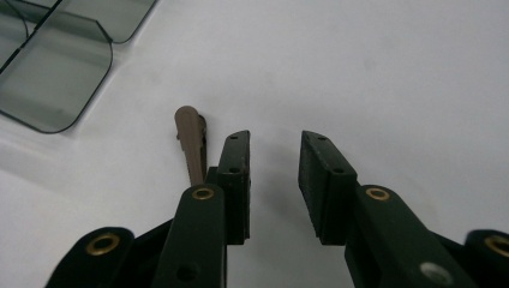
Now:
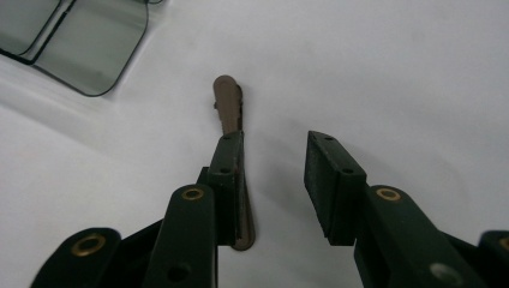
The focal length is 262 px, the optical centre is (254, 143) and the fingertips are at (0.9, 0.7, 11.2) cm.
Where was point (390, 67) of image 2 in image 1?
[348, 92]
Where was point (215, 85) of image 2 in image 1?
[176, 116]
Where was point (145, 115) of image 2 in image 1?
[107, 151]
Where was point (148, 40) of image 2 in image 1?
[112, 77]
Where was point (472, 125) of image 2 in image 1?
[429, 142]
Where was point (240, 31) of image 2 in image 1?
[203, 66]
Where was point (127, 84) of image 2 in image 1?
[89, 121]
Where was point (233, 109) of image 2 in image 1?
[196, 139]
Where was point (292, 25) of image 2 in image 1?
[253, 58]
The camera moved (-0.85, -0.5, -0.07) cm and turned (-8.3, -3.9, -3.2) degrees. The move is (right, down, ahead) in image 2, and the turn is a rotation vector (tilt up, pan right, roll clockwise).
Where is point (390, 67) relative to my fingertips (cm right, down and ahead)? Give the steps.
Match in image 1: (348, 92)
Lens distortion: small, but there's too little parallax to triangulate reliably
Depth ≈ 13.2 cm
Right of the camera ≈ 7.0 cm
Down from the camera ≈ -3.9 cm
Offset = (right, down, depth) - fingertips = (7.0, -3.9, 13.2) - (0.9, 0.7, 11.2) = (6.1, -4.6, 2.0) cm
Between the fingers? no
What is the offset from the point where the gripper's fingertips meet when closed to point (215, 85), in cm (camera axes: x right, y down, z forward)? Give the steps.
Match in image 1: (176, 116)
Lens distortion: small
Without the rotation = (176, 116) rotated by (8.3, 3.9, 3.2) degrees = (196, 74)
Parallax in x = 196 - 215 = -19 px
Pixels from centre = 196 - 254 = -58 px
Depth = (focal length * move right - pixels from centre * move ahead) / parallax = (262 * (-0.85) - (-58) * (-0.07)) / (-19) = (-222.7 - 4.06) / (-19) = -226.76 / (-19) = 11.9 cm
Right of the camera = (x - centre x) * depth / focal length = (215 - 254) * 11.9 / 262 = -1.8 cm
Down from the camera = (y - centre y) * depth / focal length = (85 - 143) * 11.9 / 262 = -2.6 cm
Offset = (right, down, depth) - fingertips = (-1.8, -2.6, 11.9) - (0.9, 0.7, 11.2) = (-2.7, -3.3, 0.7) cm
Between the fingers? no
